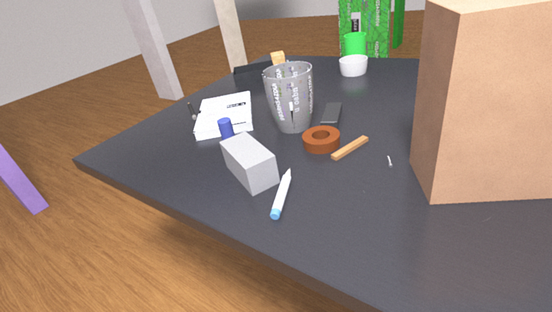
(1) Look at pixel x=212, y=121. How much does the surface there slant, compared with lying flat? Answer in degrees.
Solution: 0
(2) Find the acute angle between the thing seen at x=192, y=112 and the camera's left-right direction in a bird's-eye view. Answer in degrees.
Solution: 68
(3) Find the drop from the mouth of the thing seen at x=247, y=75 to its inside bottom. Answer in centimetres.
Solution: 3.5
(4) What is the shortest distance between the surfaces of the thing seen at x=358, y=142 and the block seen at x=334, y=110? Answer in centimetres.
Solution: 5.4
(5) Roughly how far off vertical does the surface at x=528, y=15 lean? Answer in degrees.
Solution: 0
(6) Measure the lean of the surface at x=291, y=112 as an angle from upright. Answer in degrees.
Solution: 7
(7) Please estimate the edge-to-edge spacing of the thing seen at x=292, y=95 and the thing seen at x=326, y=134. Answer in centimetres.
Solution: 2.4
